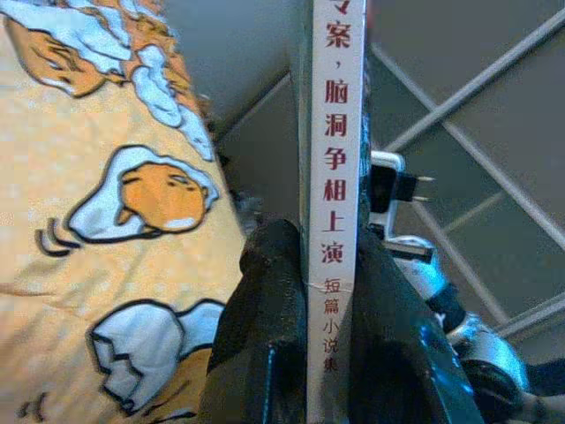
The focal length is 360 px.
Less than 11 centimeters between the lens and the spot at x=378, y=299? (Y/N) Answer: Y
